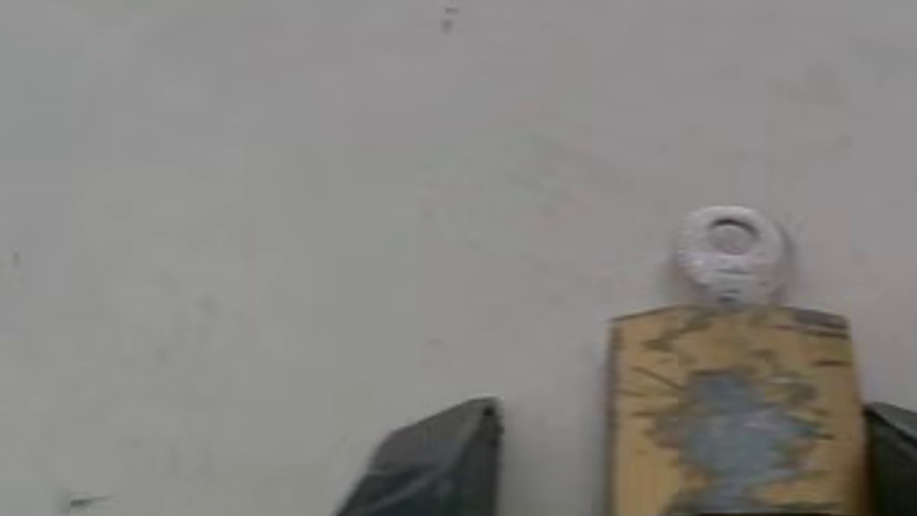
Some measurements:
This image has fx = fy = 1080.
For the key, the width is 0.5 in.
The estimated depth of the key from the camera is 4.5 in.
